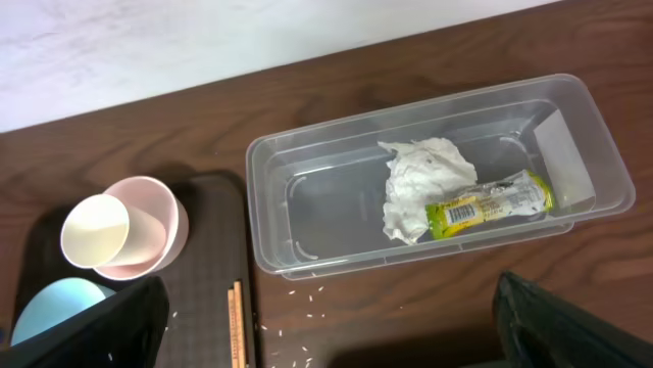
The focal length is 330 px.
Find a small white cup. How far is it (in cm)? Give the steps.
Location: (112, 235)
Endpoints: (109, 195), (115, 265)
Span in pixels = sqrt((115 - 109)^2 + (265 - 195)^2) = 70 px
Actual span ≈ 7.3 cm
Depth = focal length * actual span / span in pixels = 330 * 7.3 / 70 = 34.4 cm
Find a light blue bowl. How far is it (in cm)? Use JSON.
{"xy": [71, 294], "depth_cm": 39.6}
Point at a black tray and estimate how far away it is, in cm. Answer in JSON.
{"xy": [211, 262], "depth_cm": 40.0}
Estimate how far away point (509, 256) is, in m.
0.356
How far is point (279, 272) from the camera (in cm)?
29.8
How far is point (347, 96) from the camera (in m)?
0.444
